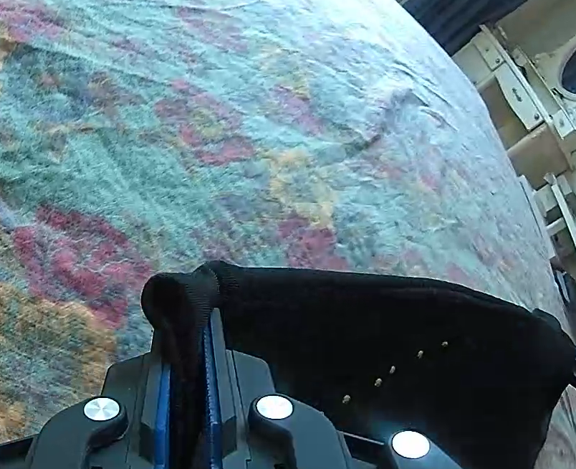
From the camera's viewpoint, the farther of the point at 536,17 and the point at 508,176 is the point at 536,17.
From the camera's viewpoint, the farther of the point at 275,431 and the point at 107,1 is the point at 107,1.
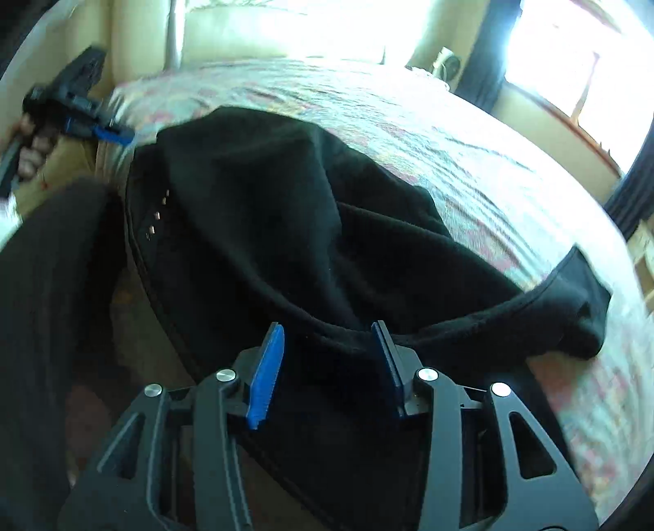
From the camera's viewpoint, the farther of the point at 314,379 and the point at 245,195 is the point at 245,195.
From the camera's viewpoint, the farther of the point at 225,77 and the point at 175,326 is the point at 225,77.
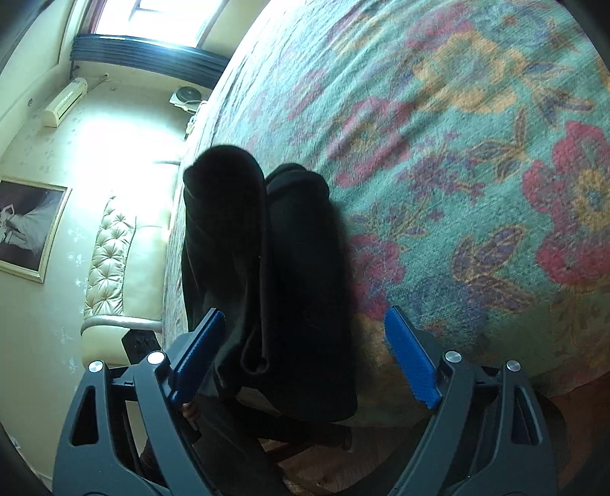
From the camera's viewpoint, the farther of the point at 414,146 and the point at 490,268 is the point at 414,146.
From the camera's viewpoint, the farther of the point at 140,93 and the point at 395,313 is the point at 140,93.
